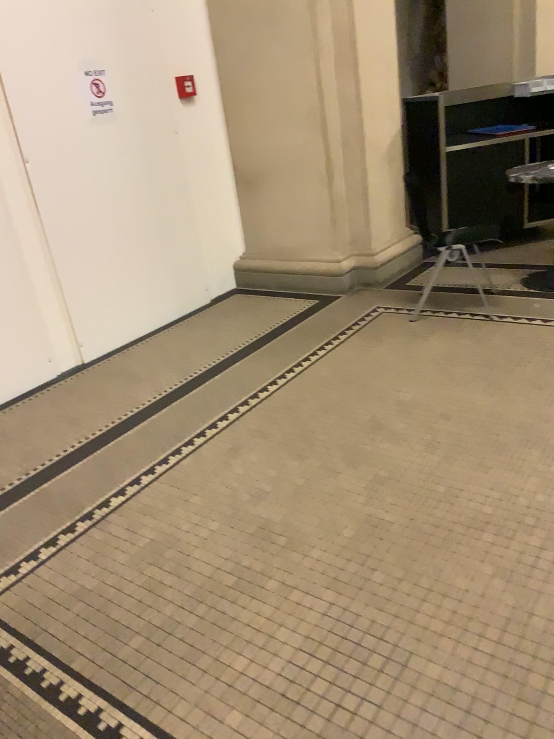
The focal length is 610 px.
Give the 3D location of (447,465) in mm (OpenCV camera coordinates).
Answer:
(643, 387, 2295)

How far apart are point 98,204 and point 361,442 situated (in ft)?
7.60

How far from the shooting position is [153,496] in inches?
93.3

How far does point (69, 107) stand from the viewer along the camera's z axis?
11.6 ft

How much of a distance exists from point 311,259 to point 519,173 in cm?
170

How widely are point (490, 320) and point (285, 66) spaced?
2161mm

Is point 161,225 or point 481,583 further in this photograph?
point 161,225

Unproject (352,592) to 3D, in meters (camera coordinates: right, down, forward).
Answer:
(0.22, 0.67, 1.78)

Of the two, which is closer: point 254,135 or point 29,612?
point 29,612

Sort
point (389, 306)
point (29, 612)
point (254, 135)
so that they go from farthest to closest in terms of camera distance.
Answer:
point (254, 135), point (389, 306), point (29, 612)

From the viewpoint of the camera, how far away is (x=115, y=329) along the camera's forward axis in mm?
4035

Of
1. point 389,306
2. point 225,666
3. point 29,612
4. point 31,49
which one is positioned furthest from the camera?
point 389,306

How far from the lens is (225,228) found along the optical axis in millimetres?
4797

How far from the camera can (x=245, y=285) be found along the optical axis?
15.9 ft

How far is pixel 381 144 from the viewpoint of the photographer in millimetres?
4402

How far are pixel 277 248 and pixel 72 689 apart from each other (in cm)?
357

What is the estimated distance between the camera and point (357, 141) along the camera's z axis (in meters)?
4.22

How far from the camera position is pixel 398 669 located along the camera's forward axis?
1521mm

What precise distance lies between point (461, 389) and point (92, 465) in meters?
1.69

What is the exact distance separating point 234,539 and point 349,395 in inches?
42.6

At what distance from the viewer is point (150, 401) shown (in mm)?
3176

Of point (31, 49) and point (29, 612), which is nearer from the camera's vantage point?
point (29, 612)

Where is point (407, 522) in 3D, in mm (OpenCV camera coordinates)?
(433, 532, 2023)
